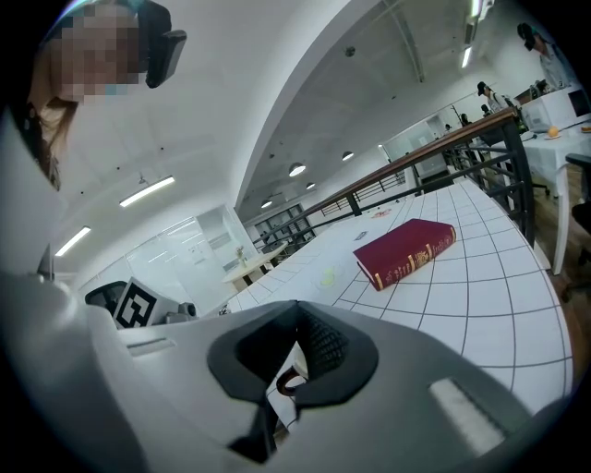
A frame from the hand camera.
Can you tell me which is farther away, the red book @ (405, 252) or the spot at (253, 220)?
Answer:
spot at (253, 220)
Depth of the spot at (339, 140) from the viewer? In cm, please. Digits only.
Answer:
468.8
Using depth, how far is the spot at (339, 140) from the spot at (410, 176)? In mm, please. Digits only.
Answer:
2911
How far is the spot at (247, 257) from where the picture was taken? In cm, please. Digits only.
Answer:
392.6
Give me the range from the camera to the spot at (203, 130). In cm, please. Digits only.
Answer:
229.2
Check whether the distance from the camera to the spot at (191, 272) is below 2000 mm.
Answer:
no
